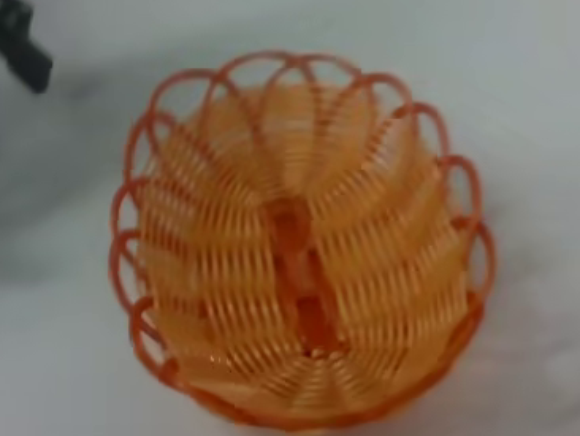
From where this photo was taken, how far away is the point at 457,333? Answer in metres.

0.301 m.

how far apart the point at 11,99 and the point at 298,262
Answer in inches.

7.6 in.

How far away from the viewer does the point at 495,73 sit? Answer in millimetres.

430 mm.

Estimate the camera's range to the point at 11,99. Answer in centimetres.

47.0 cm.

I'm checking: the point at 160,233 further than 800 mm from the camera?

Nope.

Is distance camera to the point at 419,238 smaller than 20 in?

Yep.

